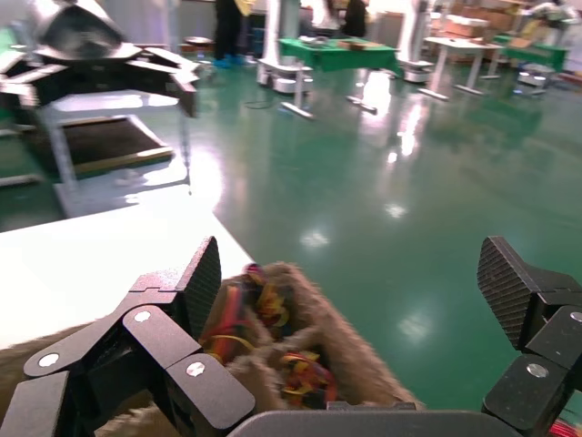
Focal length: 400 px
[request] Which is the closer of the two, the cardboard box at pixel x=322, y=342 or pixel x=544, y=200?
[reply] The cardboard box at pixel x=322, y=342
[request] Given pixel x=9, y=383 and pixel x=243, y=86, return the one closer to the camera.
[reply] Pixel x=9, y=383
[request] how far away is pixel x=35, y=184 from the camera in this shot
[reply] Roughly 2.13 m
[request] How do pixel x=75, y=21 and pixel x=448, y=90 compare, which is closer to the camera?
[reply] Pixel x=75, y=21
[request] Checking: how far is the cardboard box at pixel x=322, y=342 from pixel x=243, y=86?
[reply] Roughly 3.63 m
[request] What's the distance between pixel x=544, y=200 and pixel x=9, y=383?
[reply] Roughly 2.49 m
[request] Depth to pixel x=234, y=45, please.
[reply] Roughly 3.99 m
